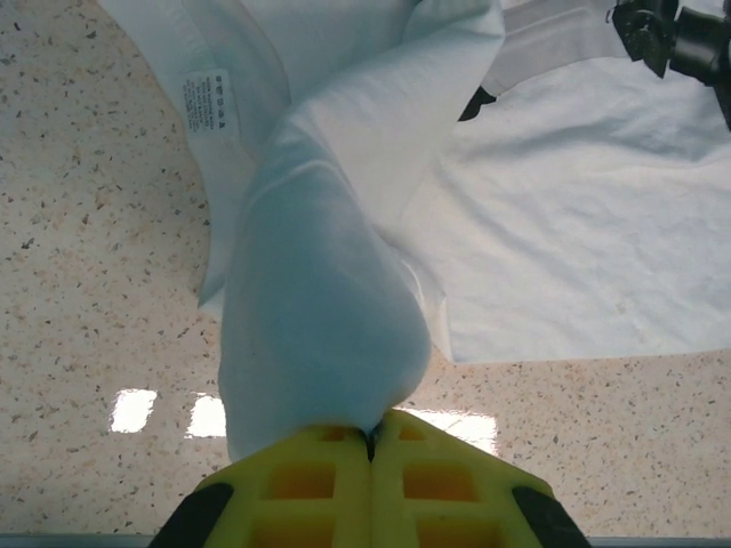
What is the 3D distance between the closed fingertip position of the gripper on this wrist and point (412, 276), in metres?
0.150

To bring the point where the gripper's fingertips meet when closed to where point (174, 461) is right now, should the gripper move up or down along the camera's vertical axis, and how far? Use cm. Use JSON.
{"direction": "down", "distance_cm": 6.0}

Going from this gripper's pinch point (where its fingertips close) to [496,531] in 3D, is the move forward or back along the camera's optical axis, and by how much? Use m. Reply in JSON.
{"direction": "back", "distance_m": 0.037}

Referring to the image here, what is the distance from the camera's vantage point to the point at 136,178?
0.206 metres

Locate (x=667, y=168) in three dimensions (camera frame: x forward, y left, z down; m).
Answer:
(0.276, -0.190, -0.066)

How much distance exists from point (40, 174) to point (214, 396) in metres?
0.129

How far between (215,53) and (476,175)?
146 mm

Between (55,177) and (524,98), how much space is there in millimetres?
241

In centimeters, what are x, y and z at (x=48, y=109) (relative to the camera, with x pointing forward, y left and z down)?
(19.5, 14.1, -7.3)

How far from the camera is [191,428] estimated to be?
0.726 ft

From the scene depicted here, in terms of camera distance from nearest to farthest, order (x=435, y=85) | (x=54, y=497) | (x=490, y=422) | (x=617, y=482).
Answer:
(x=435, y=85)
(x=54, y=497)
(x=490, y=422)
(x=617, y=482)

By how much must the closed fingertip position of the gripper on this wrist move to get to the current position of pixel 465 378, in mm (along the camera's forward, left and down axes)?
(162, -56, 26)

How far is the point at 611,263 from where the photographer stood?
0.893 ft

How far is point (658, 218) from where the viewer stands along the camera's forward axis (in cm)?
27.8

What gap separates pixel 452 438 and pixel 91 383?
197 mm

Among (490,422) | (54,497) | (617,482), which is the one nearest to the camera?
(54,497)

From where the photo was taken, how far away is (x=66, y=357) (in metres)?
0.205

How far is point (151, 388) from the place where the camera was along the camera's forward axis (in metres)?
0.215

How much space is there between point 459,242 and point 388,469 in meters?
0.192

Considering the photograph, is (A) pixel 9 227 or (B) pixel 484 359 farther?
(B) pixel 484 359

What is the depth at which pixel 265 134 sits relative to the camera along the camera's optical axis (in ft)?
0.707

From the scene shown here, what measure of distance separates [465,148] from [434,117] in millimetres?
60

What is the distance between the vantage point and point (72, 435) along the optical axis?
20.9 cm

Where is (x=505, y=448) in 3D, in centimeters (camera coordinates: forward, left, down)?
(26.6, -8.4, 10.5)

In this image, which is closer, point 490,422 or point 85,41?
point 85,41

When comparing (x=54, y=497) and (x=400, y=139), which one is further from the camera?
(x=54, y=497)

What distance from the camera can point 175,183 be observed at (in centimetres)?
21.0
